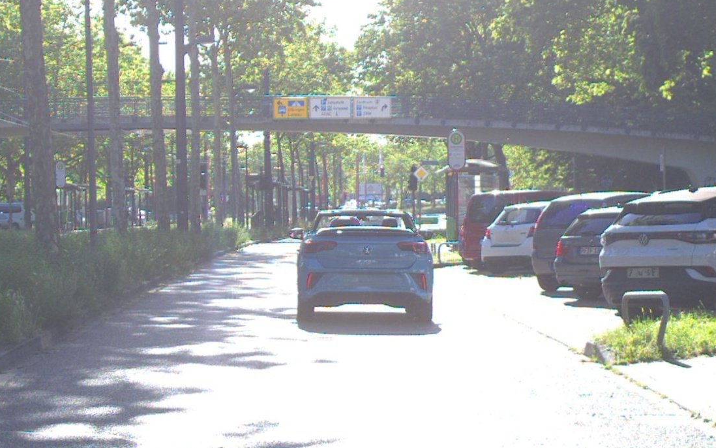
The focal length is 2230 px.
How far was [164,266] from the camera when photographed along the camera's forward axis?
39.2 meters

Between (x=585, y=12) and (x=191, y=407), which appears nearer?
(x=191, y=407)

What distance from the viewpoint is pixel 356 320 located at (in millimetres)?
28697

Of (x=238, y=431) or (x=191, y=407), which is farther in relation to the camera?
(x=191, y=407)

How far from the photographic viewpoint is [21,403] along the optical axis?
16754 mm

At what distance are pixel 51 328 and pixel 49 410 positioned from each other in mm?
6592

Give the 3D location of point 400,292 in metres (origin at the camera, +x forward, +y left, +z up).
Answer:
(27.98, -0.54, -0.85)

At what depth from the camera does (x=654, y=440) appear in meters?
14.7

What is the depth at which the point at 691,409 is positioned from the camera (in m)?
17.0

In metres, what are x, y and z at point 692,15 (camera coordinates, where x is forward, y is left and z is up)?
(48.34, -7.21, 4.46)

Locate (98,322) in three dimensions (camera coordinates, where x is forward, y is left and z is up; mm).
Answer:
(25222, 2939, -1104)

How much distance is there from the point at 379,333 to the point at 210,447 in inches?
491

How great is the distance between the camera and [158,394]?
17708mm

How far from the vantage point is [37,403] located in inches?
663

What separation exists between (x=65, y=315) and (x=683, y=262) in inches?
277

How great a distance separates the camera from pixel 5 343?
1996cm

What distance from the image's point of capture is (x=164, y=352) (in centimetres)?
2247

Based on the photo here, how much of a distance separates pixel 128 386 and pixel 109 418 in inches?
102

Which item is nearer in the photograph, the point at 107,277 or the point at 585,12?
the point at 107,277

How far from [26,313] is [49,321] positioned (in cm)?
209

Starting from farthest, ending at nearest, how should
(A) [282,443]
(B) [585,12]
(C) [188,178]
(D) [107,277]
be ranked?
(B) [585,12], (C) [188,178], (D) [107,277], (A) [282,443]

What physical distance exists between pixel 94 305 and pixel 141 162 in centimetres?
2160

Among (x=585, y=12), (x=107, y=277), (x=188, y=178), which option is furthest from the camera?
(x=585, y=12)
